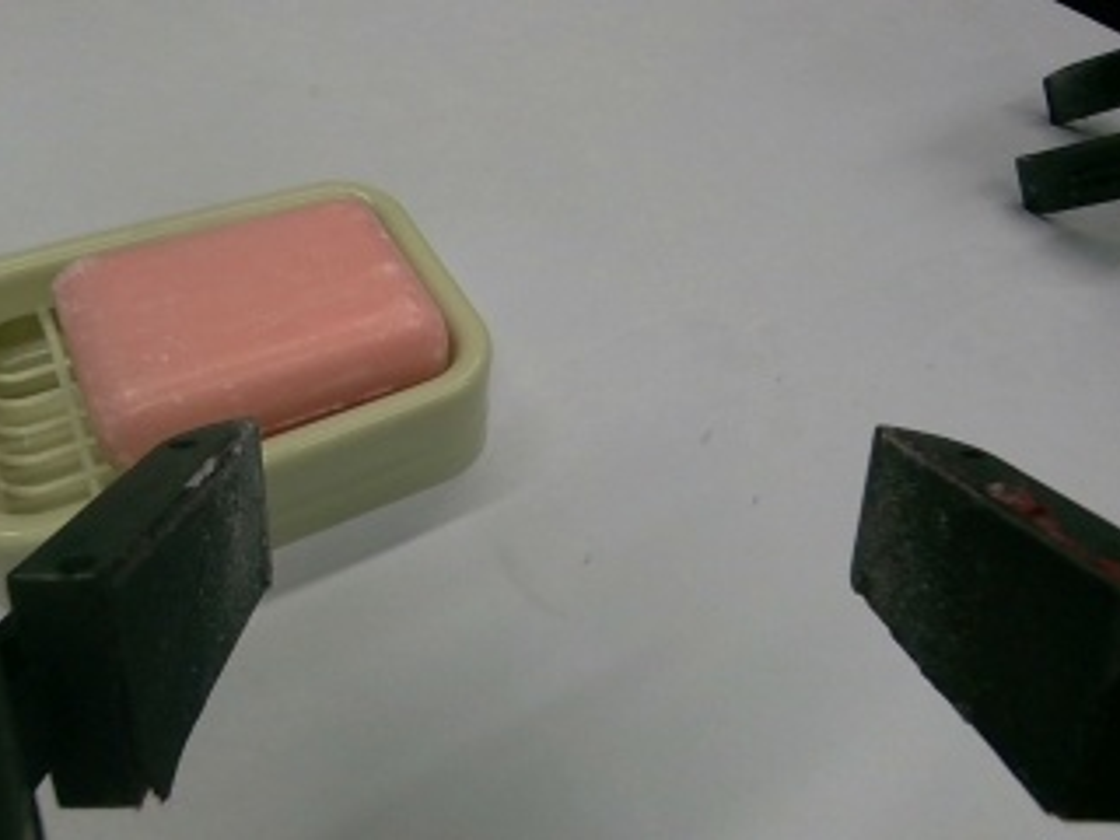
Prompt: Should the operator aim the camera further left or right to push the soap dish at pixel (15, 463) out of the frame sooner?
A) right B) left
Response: A

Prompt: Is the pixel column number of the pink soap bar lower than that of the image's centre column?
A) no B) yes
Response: B

